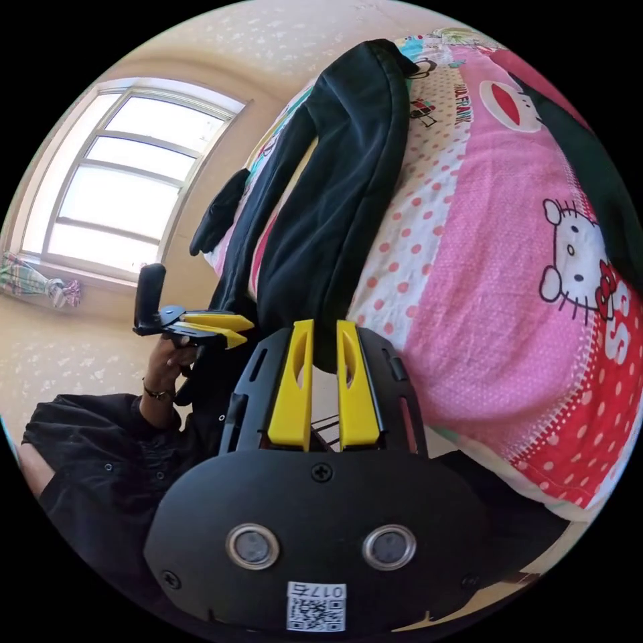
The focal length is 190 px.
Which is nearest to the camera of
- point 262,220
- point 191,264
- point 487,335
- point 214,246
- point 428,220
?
point 487,335

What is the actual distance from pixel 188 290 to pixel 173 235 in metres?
0.484

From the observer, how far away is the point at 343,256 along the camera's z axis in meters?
0.161

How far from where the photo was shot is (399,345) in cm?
13.0

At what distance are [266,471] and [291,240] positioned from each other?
0.229 metres

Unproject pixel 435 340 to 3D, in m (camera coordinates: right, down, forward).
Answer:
(0.075, 0.008, 0.111)

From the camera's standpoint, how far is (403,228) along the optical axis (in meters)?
0.137

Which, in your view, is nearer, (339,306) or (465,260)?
(465,260)

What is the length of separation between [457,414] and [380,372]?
7.1 centimetres

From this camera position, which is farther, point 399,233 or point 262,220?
point 262,220

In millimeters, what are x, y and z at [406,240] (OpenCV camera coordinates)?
(69, -71, 133)

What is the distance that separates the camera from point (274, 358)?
0.090 metres

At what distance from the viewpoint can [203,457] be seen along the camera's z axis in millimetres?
268

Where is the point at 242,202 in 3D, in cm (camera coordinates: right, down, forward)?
(-32.4, -50.7, 62.4)

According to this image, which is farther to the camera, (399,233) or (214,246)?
(214,246)

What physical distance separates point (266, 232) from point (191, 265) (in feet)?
4.675

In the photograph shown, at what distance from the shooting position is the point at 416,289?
124 mm

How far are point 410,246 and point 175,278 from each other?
1.748 metres

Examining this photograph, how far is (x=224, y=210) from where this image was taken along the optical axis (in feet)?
1.981

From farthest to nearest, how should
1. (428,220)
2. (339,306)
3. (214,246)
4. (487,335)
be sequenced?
(214,246), (339,306), (428,220), (487,335)

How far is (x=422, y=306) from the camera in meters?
0.120

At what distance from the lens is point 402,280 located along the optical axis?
13.2cm

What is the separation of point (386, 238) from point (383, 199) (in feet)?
0.147
